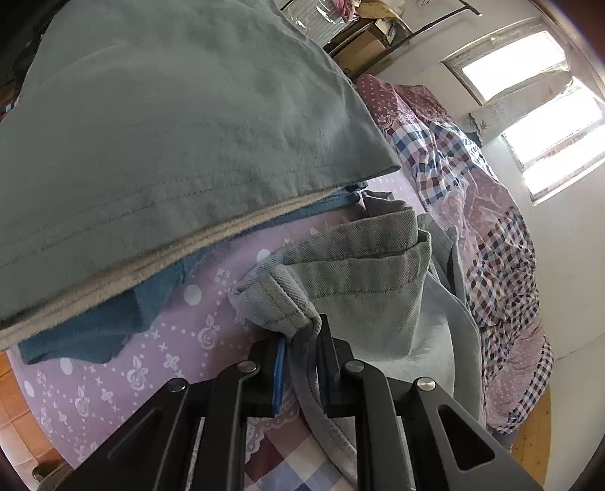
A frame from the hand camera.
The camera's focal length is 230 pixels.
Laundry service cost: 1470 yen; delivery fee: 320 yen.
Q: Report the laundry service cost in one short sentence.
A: The laundry service costs 1470 yen.
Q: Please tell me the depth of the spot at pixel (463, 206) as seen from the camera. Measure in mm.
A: 586
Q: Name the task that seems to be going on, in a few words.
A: Folding and stacking clothes
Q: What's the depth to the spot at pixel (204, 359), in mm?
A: 94
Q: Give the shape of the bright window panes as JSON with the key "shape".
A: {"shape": "rectangular"}
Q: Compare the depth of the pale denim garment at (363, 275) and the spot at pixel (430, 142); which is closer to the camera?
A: pale denim garment at (363, 275)
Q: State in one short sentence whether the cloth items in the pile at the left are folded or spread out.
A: They are folded and stacked on top of each other.
